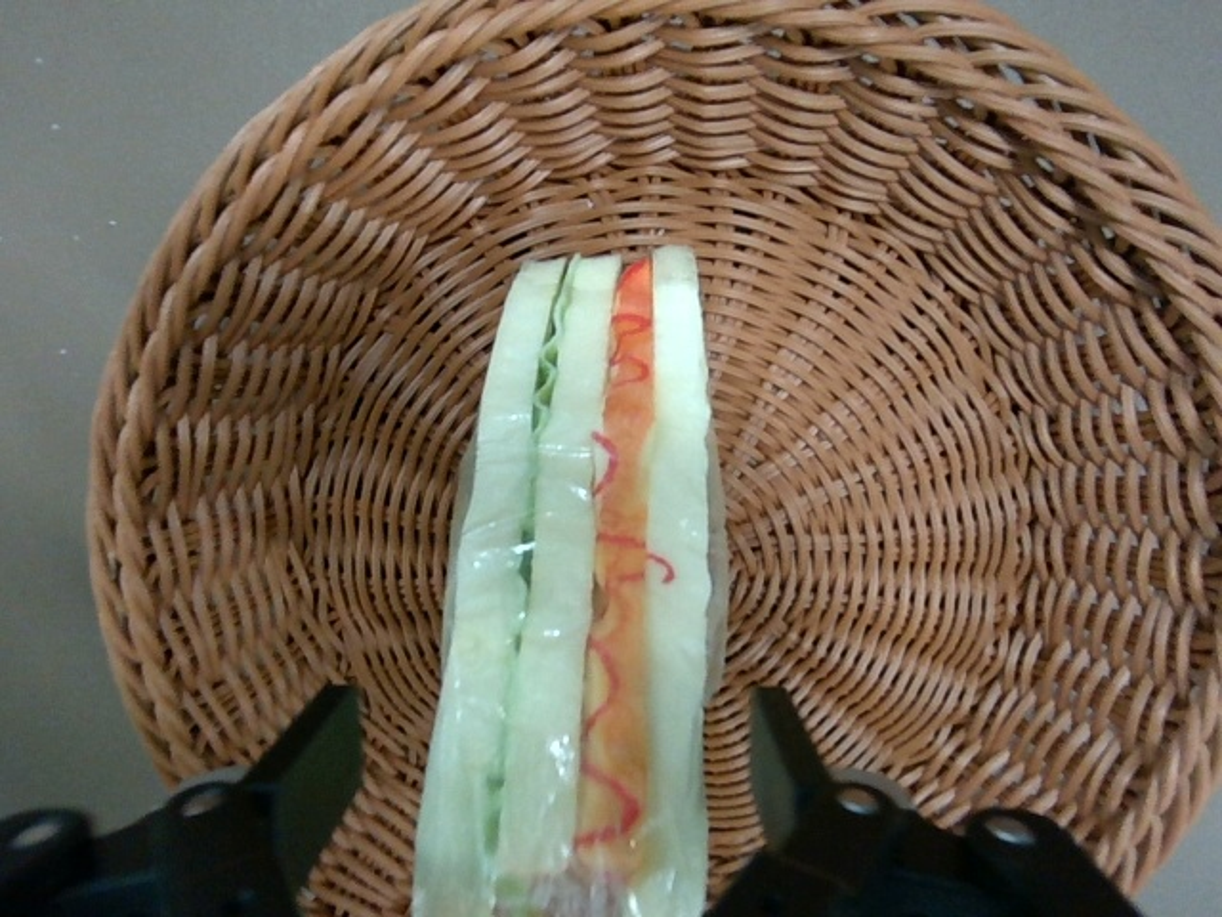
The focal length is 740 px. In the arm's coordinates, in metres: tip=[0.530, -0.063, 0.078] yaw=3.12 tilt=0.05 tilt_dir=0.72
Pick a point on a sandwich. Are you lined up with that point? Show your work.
Sandwich: pixel (583, 593)
Spot straight below the gripper: (561, 705)
Gap right in the picture ~ 0.007 m
Gap up in the picture ~ 0.033 m
Picture right, in the arm's axes = (cos(yaw), sin(yaw)) = (cos(3.12), sin(3.12)) = (-1.000, 0.022)
Picture up, in the arm's axes = (-sin(yaw), cos(yaw)) = (-0.022, -1.000)
Move = gap right * picture right + gap up * picture up = 0.007 * (-1.000, 0.022) + 0.033 * (-0.022, -1.000) = (-0.008, -0.033) m
Goal = tip + move = (0.530, -0.063) + (-0.008, -0.033) = (0.522, -0.096) m
Distance to move = sqrt((-0.008)**2 + (-0.033)**2) = 0.034 m
Lined up (within 0.02 m)? 0.034 >= 0.02, so no
